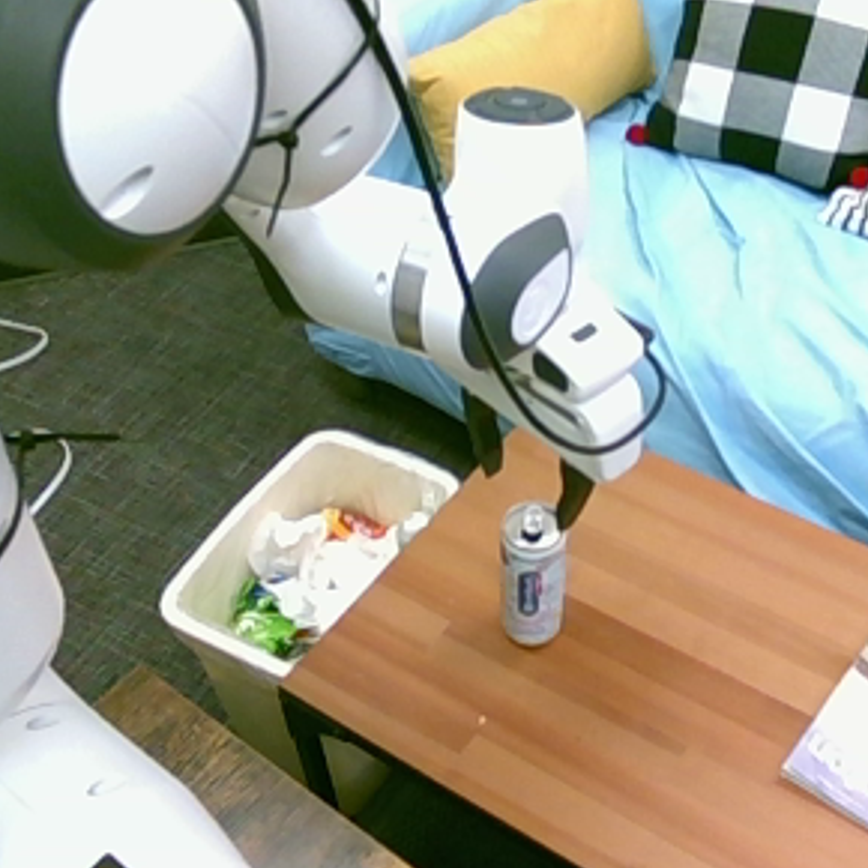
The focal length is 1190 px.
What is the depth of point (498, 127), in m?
0.69
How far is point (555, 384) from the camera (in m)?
0.78
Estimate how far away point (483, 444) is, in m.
0.96
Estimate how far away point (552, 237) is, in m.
0.69
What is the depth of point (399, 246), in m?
0.68
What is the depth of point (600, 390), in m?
0.79
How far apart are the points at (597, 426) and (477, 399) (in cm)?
16.1
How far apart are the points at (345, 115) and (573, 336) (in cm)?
34.2
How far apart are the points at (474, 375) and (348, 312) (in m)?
0.20
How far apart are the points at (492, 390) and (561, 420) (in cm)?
7.6
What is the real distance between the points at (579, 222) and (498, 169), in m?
0.08
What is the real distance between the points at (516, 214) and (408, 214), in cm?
6.2
